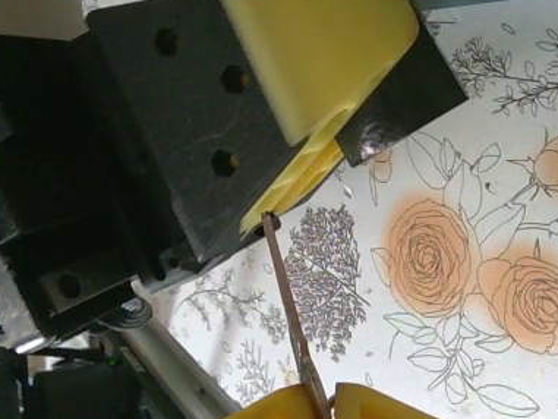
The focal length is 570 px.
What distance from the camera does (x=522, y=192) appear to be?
15.8cm

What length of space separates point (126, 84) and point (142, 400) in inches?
12.59

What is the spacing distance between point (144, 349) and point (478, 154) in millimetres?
285

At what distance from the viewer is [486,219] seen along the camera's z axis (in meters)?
0.168

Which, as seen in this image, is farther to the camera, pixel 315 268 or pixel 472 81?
pixel 315 268

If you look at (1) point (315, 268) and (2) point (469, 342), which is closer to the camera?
(2) point (469, 342)

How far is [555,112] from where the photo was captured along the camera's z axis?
0.489ft

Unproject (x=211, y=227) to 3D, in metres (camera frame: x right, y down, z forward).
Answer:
(-0.013, 0.003, 0.110)

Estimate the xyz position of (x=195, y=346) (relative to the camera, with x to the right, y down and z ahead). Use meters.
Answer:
(-0.050, 0.082, 0.348)

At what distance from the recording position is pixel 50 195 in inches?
4.67

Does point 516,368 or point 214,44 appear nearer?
point 214,44

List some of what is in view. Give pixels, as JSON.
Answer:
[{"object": "key", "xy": [293, 325]}]

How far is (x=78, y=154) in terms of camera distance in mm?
123

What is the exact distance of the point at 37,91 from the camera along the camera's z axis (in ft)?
0.395

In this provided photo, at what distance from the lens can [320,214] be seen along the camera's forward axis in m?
0.240

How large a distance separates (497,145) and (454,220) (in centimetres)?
2.8

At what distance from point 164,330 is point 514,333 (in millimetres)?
272

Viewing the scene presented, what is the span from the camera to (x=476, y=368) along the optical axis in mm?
172
